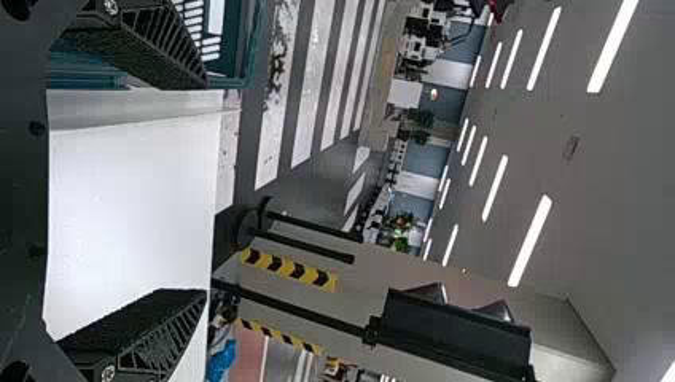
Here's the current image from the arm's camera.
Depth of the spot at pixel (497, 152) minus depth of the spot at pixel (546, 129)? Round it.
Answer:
2.3 m
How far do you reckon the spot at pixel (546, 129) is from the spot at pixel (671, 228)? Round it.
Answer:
2.8 m
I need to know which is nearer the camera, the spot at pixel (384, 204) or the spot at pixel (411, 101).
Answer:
The spot at pixel (411, 101)
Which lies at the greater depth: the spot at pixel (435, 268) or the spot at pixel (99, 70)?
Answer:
The spot at pixel (435, 268)
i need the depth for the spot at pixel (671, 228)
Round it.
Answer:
2.1 m
